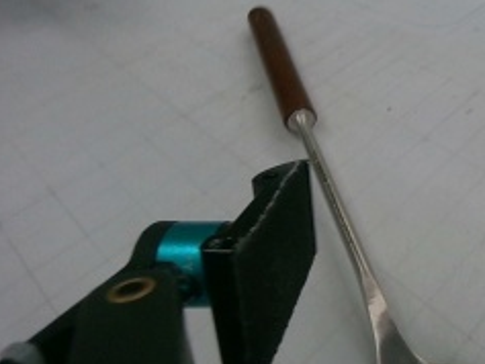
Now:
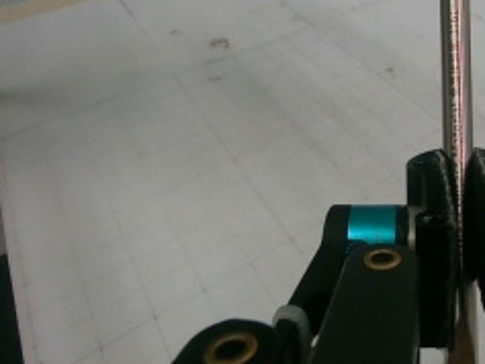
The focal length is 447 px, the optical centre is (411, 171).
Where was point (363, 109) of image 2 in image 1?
[246, 12]
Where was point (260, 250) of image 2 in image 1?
[155, 128]
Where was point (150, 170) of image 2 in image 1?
[32, 87]
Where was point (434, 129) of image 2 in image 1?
[316, 19]
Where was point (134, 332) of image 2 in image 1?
[34, 207]
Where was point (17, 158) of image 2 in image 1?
out of view
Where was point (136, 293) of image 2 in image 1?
[31, 179]
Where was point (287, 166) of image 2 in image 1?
[175, 64]
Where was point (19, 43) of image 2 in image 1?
out of view
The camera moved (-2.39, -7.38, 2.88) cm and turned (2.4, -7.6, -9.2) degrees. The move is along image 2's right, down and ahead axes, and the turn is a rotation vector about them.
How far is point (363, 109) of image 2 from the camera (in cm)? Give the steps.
Same point in image 1: (246, 12)
Lens distortion: small
Corrected for the turn = (246, 12) rotated by (-2.4, 7.6, 9.2) degrees = (337, 19)
Disparity in y = 19 − 109 = -90 px
Pixels from centre = 19 − 171 = -152 px
Depth = (focal length × move down − pixels from centre × move ahead) / disparity = (447 × (-7.38) − (-152) × 2.88) / (-90) = (-3298.86 − (-437.76)) / (-90) = -2861.1 / (-90) = 31.8 cm
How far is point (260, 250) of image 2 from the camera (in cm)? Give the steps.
Same point in image 1: (155, 128)
Lens distortion: small
Corrected for the turn = (155, 128) rotated by (-2.4, 7.6, 9.2) degrees = (237, 116)
Disparity in y = 116 − 250 = -134 px
Pixels from centre = 116 − 171 = -55 px
Depth = (focal length × move down − pixels from centre × move ahead) / disparity = (447 × (-7.38) − (-55) × 2.88) / (-134) = (-3298.86 − (-158.4)) / (-134) = -3140.46 / (-134) = 23.4 cm
